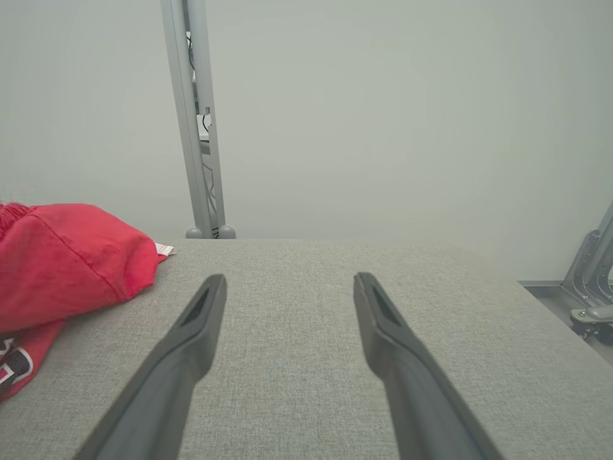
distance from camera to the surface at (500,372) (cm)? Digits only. 24.0
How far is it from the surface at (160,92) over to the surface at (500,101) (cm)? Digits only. 67.5
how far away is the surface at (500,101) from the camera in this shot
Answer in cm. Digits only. 65.2
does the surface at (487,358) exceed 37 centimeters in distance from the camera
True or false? false
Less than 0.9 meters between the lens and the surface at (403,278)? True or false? true
